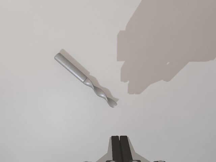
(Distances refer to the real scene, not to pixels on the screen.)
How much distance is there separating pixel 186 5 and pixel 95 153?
187 mm

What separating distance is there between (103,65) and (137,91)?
0.153 feet

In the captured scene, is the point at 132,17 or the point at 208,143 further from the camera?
the point at 208,143

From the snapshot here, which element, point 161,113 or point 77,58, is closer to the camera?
point 77,58

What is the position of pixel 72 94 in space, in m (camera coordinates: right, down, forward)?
(-0.038, 0.014, 0.121)

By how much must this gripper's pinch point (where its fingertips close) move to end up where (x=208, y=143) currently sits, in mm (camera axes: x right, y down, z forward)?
(124, 34, 59)

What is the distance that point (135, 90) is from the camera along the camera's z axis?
0.398 ft

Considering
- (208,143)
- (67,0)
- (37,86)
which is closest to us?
(67,0)

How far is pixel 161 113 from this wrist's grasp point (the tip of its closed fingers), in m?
0.069

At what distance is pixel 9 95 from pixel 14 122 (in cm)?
3.4

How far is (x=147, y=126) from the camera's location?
0.137 metres

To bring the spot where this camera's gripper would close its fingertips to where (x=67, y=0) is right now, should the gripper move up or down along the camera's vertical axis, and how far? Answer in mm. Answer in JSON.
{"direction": "up", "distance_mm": 116}

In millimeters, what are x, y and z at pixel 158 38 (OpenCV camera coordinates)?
(47, -40, 106)

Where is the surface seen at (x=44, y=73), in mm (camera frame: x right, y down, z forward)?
(-63, -8, 113)

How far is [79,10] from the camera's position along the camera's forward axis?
0.097 metres

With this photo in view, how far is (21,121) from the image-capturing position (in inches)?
5.08

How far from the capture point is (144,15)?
3.93 inches

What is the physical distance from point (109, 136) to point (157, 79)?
0.290 ft

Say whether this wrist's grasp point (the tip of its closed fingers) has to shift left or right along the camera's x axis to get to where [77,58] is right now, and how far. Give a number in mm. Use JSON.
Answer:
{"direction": "left", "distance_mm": 38}

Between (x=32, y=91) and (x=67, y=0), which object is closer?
(x=67, y=0)

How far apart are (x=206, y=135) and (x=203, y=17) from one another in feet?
0.454

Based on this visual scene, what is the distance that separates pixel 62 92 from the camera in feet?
0.393

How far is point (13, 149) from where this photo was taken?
14.1 cm

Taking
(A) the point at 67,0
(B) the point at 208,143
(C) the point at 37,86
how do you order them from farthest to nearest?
(B) the point at 208,143 > (C) the point at 37,86 > (A) the point at 67,0

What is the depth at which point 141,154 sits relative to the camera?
150 mm

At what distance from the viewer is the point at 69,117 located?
12.9cm

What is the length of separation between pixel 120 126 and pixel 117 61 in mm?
78
